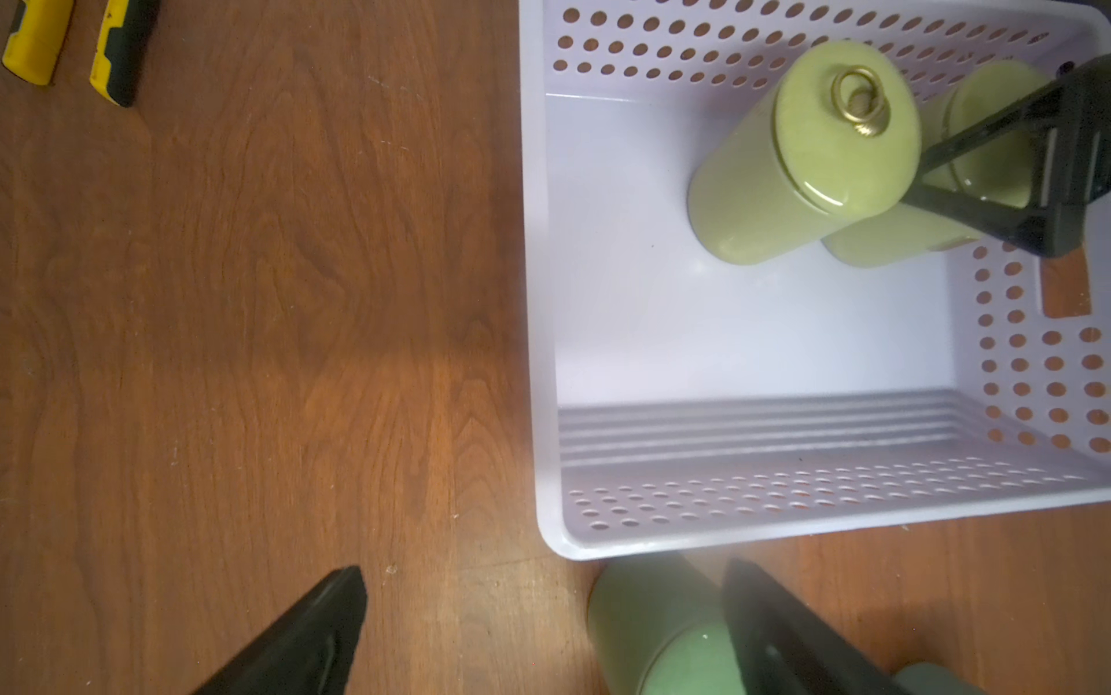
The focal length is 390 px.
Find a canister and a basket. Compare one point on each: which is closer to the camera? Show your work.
Canister: at (816, 163), depth ≈ 18.1 cm
Basket: at (796, 394), depth ≈ 26.9 cm
Depths: 18.1 < 26.9
Closer: canister
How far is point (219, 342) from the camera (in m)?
0.219
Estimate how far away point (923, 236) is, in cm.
22.9
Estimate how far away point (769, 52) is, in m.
0.238
